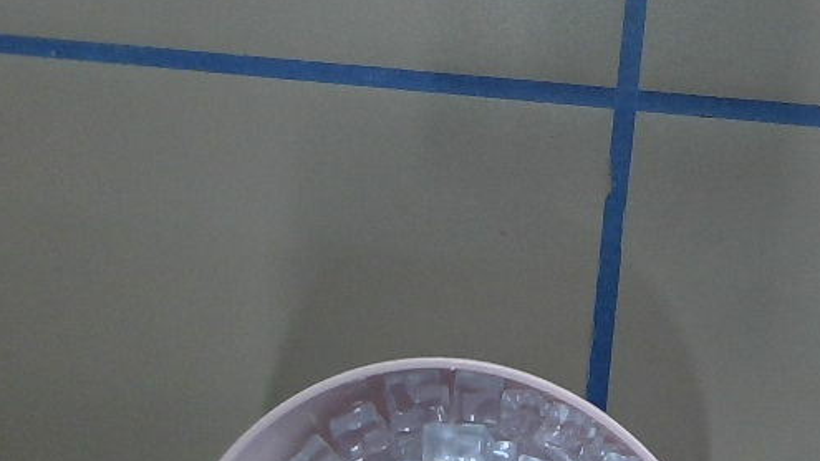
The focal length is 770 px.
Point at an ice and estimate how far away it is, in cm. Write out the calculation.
Location: (454, 448)
Endpoints: (423, 450), (487, 450)
Apparent span = 487 - 423 = 64 px
Physical span ~ 2.5 cm
Distance = focal length * physical span / apparent span = 770 * 2.5 / 64 = 30.1 cm
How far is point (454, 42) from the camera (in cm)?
37.2
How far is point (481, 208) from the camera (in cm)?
36.5
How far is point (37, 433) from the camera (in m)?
0.38
